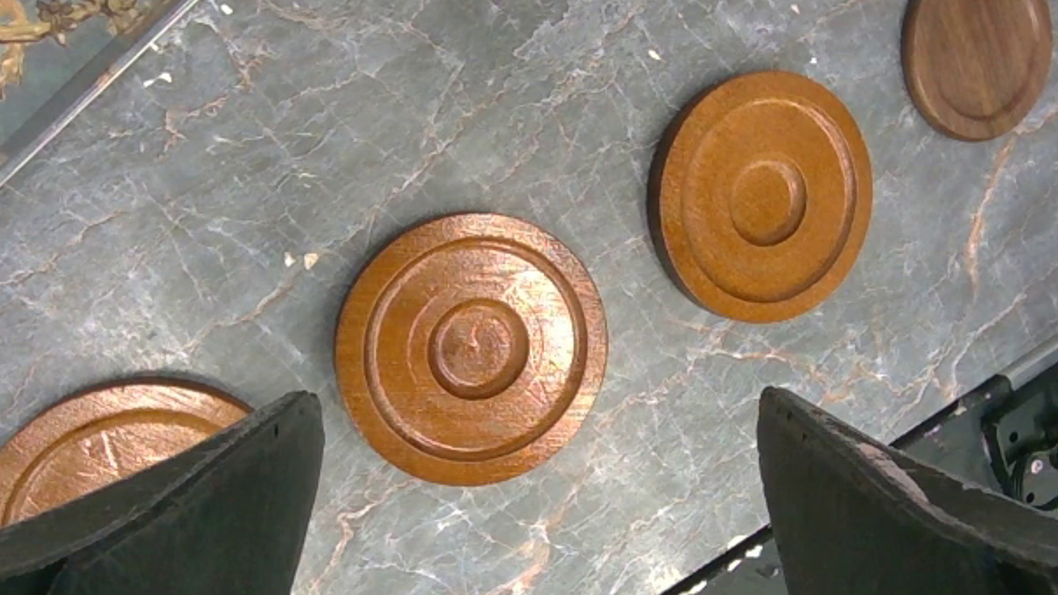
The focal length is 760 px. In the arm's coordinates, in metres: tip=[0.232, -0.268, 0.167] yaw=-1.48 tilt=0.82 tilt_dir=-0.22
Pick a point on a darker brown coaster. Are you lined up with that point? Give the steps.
Darker brown coaster: at (474, 315)
Where the gripper would land if lowered vertically: (419, 317)
Error right in the picture: about 0.022 m
Error up in the picture: about -0.001 m
Picture right, in the arm's axes = (cos(yaw), sin(yaw)) = (cos(-1.48), sin(-1.48)) = (0.091, -0.996)
Picture up, in the arm's axes = (-sin(yaw), cos(yaw)) = (0.996, 0.091)
Move = error right * picture right + error up * picture up = 0.022 * (0.091, -0.996) + (-0.001) * (0.996, 0.091) = (0.001, -0.022) m
Goal = tip + move = (0.232, -0.268) + (0.001, -0.022) = (0.233, -0.290) m
Length of the move = sqrt(0.001^2 + (-0.022)^2) = 0.022 m
Lined up (within 0.02 m)? 0.022 >= 0.02, so no
